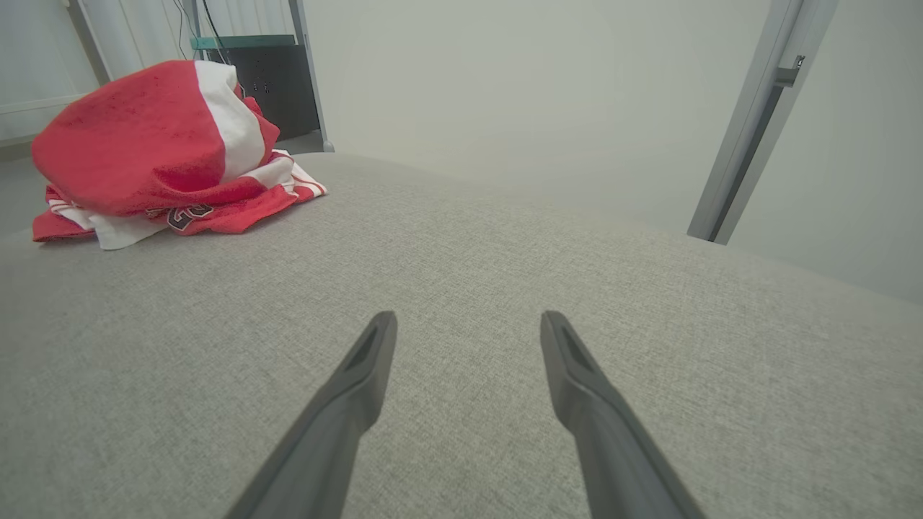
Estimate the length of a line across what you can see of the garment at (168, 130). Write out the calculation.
Physical size ≈ 13.6 cm
Endpoints: (159, 63), (182, 234)
Size in the image = √((182 - 159)² + (234 - 63)²) = 173 px
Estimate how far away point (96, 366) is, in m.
0.172
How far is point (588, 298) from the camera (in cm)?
20.7
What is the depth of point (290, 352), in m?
0.173
